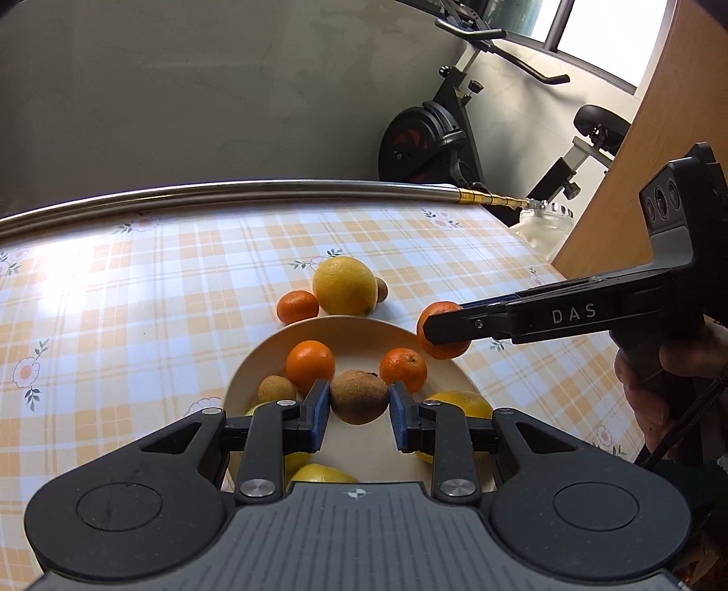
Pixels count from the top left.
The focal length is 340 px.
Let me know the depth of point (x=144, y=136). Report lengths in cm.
About 100.4 centimeters.

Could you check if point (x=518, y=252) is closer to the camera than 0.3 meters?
No.

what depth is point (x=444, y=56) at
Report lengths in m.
1.264 meters.

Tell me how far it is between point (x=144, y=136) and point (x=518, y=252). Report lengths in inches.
I'd say 52.0 inches.

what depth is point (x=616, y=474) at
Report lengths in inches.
2.0 inches or so.

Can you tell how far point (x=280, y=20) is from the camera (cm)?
Depth: 90.8 centimeters.

